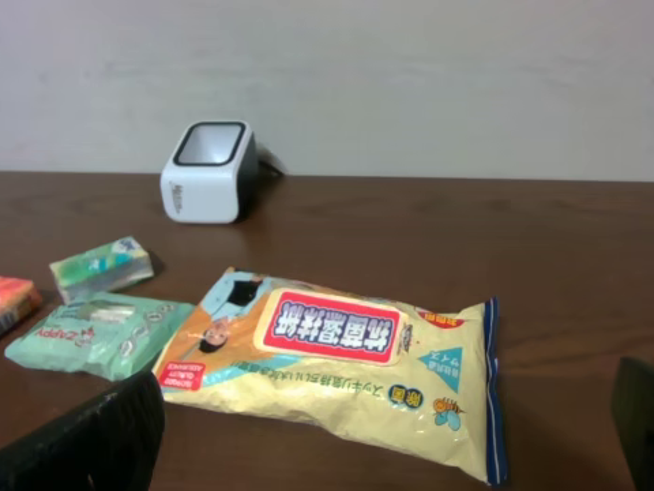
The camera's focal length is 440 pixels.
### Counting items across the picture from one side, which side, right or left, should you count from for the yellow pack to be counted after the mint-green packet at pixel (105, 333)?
left

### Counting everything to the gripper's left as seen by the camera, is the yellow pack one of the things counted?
yes

